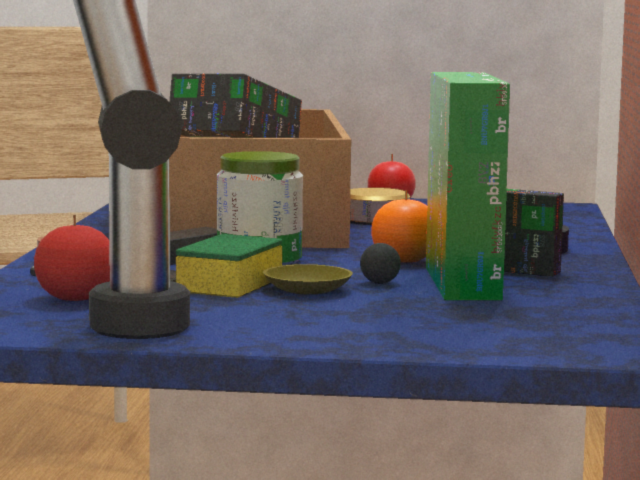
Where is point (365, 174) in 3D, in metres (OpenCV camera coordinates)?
(0.067, -0.096, 2.289)

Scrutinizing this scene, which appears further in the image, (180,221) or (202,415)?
(202,415)

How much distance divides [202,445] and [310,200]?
0.785m

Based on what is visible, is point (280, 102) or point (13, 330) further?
point (280, 102)

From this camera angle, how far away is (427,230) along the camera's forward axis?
159.0 centimetres

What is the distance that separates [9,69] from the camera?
319.2 cm

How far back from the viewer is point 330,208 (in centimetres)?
171.0

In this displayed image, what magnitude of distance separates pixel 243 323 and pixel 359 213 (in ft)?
1.818

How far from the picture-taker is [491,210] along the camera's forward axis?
1434mm

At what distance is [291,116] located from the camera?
191.2 centimetres

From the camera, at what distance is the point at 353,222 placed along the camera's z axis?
1.882 metres

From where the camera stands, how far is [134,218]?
1.275m

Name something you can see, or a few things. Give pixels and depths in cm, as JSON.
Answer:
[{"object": "ball", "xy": [380, 263], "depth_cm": 149.9}]

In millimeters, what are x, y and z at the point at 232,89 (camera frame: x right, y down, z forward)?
(-101, -174, 1795)

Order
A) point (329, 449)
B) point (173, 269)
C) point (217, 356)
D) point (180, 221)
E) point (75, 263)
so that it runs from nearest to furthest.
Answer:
1. point (217, 356)
2. point (75, 263)
3. point (173, 269)
4. point (180, 221)
5. point (329, 449)

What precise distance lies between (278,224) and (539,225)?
0.263m

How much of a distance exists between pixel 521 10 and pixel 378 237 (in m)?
0.731

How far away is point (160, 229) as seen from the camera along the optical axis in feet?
4.219
